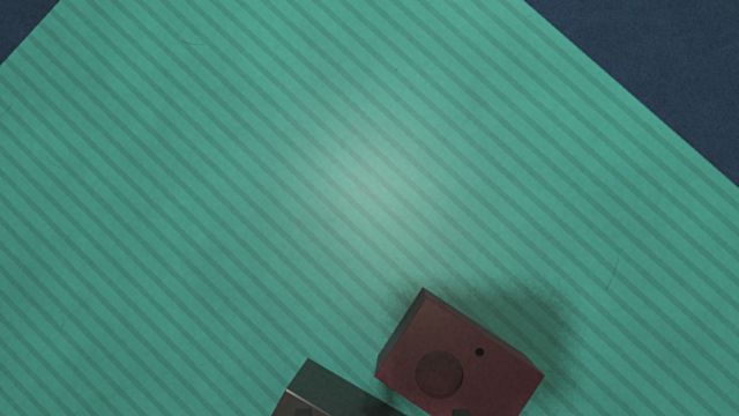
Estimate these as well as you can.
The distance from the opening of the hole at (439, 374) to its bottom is 8 mm.
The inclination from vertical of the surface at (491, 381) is 90 degrees.
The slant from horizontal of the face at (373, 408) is 90 degrees.
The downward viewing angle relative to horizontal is 86 degrees.
